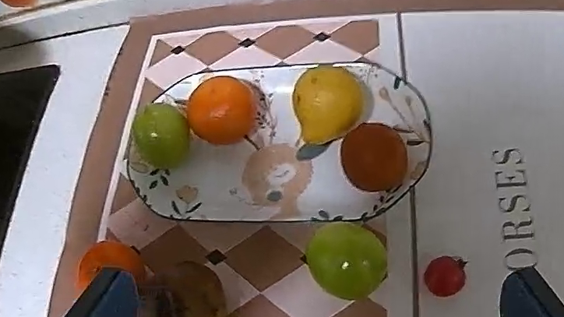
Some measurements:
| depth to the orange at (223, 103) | 16.3 inches |
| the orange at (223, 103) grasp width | 2.5 inches |
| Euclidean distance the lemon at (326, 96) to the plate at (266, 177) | 3.6 inches |
